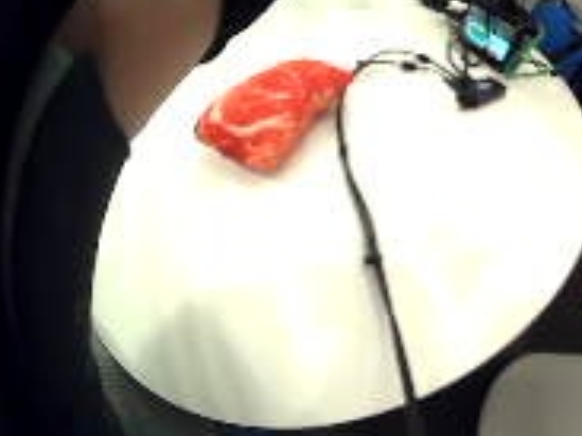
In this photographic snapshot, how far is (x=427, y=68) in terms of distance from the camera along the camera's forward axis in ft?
1.01

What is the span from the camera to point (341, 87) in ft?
0.92

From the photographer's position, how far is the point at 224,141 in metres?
0.25

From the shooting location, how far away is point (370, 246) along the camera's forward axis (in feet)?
0.65

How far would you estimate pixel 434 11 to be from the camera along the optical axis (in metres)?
0.42

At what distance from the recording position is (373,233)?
0.20 m

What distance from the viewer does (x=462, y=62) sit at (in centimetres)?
30.7

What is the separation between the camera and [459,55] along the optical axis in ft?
1.04
